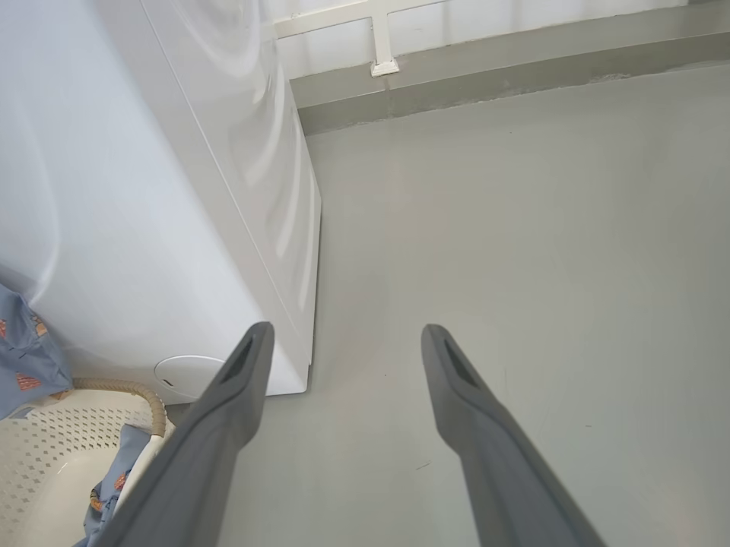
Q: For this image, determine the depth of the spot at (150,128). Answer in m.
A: approximately 0.207 m
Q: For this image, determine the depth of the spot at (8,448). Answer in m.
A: approximately 0.384 m
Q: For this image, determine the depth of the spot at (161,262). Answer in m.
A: approximately 0.279 m
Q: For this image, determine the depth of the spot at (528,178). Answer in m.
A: approximately 0.678 m
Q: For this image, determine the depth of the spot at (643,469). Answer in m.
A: approximately 0.355 m
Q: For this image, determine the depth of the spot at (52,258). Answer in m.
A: approximately 0.271 m
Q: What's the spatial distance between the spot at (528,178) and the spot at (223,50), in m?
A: approximately 0.546 m
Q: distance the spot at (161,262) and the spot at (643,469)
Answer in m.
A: approximately 0.455 m
